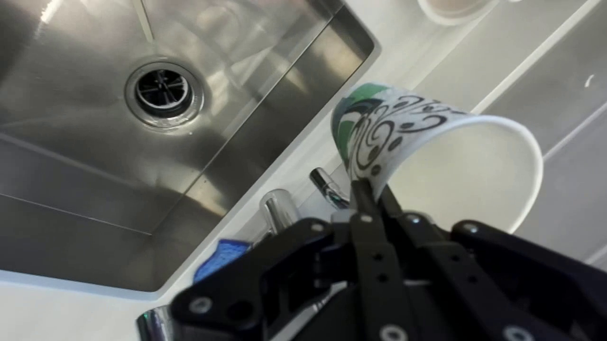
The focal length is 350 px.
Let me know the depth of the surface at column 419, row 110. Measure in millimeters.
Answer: Approx. 167 mm.
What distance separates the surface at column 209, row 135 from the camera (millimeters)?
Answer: Approx. 639 mm.
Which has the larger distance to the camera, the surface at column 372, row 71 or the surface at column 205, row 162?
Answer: The surface at column 205, row 162.
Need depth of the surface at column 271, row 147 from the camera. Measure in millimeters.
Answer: Approx. 553 mm.
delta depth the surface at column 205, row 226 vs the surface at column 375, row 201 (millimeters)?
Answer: Approx. 472 mm.
